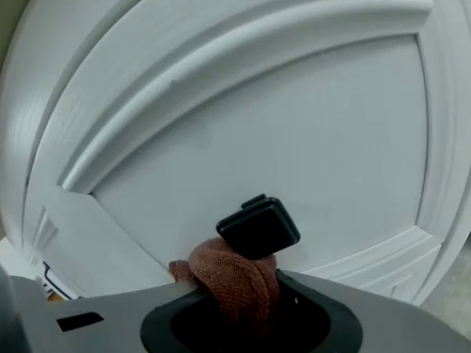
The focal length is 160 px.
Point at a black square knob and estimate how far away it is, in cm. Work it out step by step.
Pixel: (257, 227)
Endpoints: (229, 245), (287, 213)
Apparent size = sqrt((287 - 229)^2 + (245 - 213)^2) = 66 px
Actual size ≈ 3.0 cm
Depth = focal length * actual size / apparent size = 160 * 3.0 / 66 = 7.3 cm
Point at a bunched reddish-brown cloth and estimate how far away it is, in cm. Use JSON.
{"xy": [226, 260], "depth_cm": 6.9}
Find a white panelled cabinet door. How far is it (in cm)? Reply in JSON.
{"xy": [311, 134], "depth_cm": 6.2}
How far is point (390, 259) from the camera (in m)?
0.102
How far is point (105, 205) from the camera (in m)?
0.079
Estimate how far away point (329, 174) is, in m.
0.072
